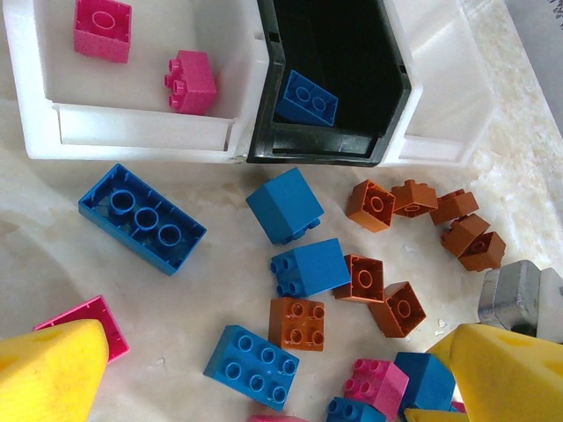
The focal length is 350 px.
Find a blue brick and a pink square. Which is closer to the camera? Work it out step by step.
Blue brick: at (121, 204), depth ≈ 19.6 cm
Pink square: at (102, 21), depth ≈ 21.8 cm
Depths: 19.6 < 21.8
Closer: blue brick
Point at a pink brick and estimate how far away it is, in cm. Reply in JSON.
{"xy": [190, 81], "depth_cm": 22.2}
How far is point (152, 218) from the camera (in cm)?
20.0
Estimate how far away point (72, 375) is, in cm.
8.0
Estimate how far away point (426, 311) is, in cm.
30.6
